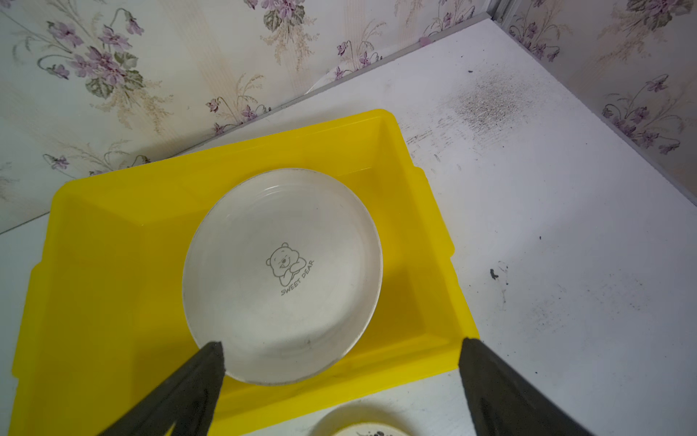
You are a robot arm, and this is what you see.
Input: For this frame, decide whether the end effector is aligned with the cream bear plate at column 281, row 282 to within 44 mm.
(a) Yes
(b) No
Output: b
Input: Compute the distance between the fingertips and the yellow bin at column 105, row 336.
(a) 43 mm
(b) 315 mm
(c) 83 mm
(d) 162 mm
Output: b
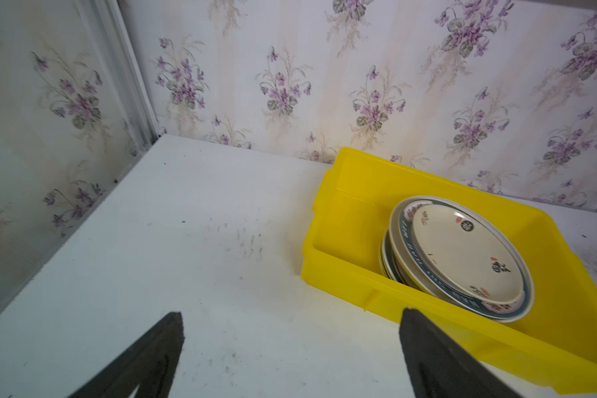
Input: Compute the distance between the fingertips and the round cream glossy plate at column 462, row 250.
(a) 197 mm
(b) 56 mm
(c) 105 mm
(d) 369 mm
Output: d
